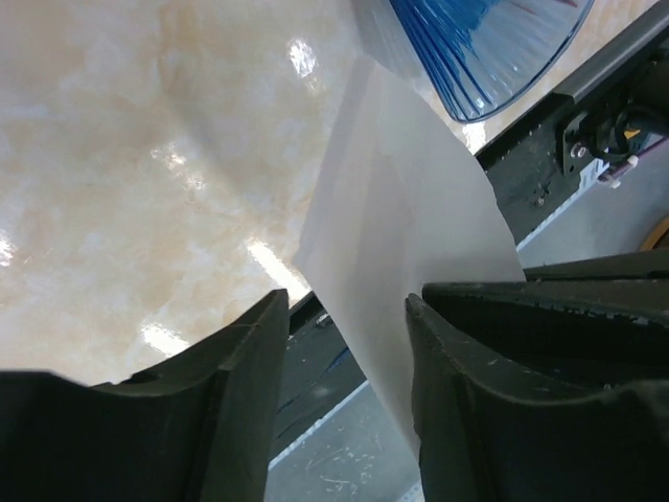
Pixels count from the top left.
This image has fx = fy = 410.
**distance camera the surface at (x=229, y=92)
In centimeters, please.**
about 19.1 cm

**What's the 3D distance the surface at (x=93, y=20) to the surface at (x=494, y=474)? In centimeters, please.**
about 19.0 cm

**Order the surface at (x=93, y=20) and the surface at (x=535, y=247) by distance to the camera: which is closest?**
the surface at (x=93, y=20)

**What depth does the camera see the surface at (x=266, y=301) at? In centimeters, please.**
about 13.3 cm

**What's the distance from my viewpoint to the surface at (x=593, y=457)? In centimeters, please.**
about 4.0 cm

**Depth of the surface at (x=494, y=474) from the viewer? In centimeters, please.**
about 6.3 cm

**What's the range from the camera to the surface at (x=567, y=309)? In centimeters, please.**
about 10.6 cm

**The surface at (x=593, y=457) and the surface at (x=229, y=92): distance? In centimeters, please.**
about 19.4 cm

